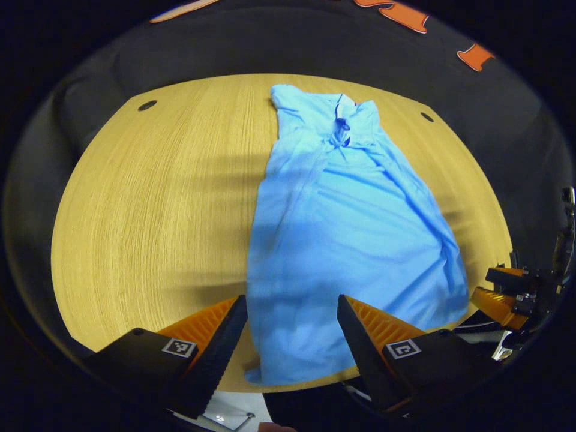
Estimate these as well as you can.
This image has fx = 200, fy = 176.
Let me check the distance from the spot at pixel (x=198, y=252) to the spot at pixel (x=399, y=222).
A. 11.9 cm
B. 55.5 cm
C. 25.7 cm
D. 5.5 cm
C. 25.7 cm

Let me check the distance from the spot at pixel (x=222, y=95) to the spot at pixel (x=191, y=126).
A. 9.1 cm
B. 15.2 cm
B. 15.2 cm

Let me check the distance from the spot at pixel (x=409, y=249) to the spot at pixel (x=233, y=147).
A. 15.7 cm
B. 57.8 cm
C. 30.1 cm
C. 30.1 cm

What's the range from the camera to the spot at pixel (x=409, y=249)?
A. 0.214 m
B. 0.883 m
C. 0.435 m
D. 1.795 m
A. 0.214 m

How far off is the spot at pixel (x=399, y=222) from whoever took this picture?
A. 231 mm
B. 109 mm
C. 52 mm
A. 231 mm

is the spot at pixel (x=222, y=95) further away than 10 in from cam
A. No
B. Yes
B. Yes

